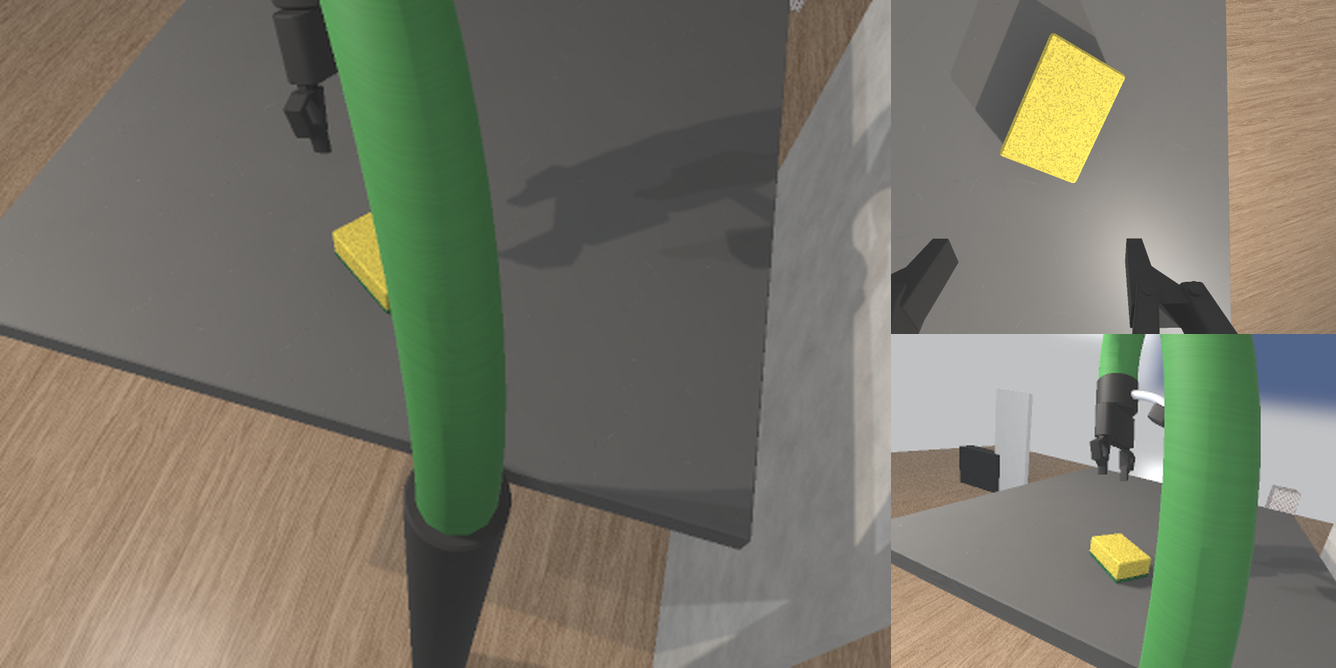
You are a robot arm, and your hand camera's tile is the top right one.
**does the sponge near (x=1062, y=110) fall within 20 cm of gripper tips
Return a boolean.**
true

